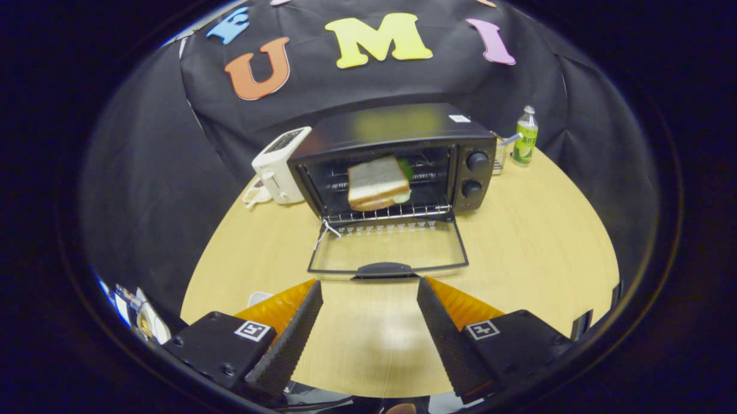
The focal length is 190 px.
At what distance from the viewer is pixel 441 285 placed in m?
0.12

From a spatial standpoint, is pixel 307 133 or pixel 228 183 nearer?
pixel 307 133

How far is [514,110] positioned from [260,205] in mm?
1114

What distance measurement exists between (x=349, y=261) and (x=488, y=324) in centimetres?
31.1

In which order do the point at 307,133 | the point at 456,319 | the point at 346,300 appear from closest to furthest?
the point at 456,319
the point at 346,300
the point at 307,133

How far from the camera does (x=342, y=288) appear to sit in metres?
0.30

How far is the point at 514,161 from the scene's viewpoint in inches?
18.99

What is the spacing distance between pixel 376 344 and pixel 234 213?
2.031ft

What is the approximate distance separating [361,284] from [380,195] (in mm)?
179

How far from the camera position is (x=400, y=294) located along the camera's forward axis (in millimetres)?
281

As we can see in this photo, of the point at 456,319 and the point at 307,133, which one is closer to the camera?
the point at 456,319

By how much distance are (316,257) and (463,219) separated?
31.9cm

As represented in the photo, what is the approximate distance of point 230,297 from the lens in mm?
288

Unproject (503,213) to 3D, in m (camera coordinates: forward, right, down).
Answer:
(0.357, 0.303, 0.017)

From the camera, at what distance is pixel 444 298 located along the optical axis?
10.6 cm

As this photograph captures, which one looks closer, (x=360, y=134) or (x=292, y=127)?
(x=360, y=134)

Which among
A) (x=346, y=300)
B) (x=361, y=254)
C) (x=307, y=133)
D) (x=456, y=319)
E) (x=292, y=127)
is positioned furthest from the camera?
(x=292, y=127)

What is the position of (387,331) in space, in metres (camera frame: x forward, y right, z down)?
(0.227, 0.028, 0.211)

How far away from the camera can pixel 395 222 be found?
1.283 feet

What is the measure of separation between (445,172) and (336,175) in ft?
0.84

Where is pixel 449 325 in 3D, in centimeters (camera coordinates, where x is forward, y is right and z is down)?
(7.4, 4.1, 7.0)

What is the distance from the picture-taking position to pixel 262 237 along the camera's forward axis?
435mm

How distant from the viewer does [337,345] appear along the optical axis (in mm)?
214
